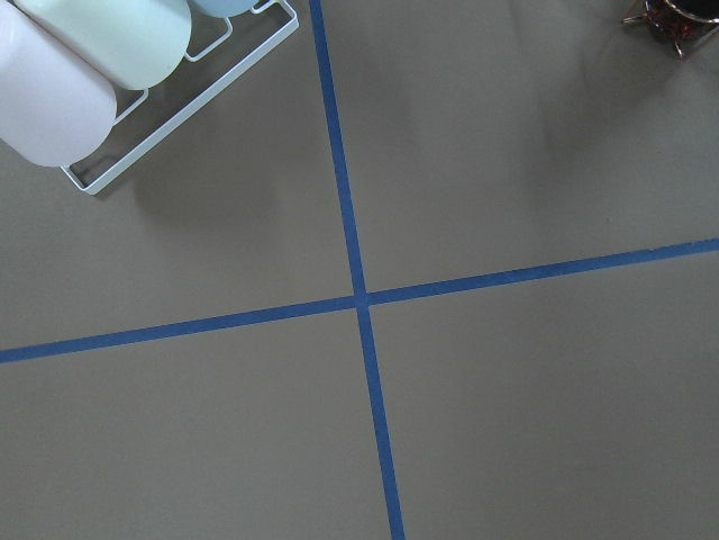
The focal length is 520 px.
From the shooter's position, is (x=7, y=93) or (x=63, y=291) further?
(x=63, y=291)

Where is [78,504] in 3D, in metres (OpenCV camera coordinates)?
(-0.214, 0.176, 0.395)

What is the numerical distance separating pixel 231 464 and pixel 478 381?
19.8 centimetres

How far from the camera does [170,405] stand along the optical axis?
0.403 metres

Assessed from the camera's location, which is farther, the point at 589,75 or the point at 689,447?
the point at 589,75

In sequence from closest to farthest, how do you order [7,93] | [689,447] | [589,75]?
[7,93]
[689,447]
[589,75]

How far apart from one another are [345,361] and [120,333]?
17.7 centimetres

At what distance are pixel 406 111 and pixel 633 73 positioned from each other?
190mm

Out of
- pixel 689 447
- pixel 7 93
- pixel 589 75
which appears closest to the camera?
pixel 7 93

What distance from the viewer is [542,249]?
0.413 metres

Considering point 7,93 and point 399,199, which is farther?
point 399,199

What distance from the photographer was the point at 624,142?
1.384 ft

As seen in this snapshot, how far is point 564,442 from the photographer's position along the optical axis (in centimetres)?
39.5

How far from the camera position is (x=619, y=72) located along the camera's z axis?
0.429 metres

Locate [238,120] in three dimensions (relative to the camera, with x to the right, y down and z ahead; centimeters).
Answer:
(-9.9, -12.4, 42.8)

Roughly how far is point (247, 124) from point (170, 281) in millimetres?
142

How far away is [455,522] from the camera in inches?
15.36

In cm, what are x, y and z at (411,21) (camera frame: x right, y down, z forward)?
(4.3, -21.0, 43.6)

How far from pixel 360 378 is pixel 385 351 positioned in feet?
0.094

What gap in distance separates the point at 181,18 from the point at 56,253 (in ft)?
0.698

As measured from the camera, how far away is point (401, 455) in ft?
1.300

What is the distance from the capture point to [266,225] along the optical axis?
1.370 ft

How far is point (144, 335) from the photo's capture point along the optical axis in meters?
0.409
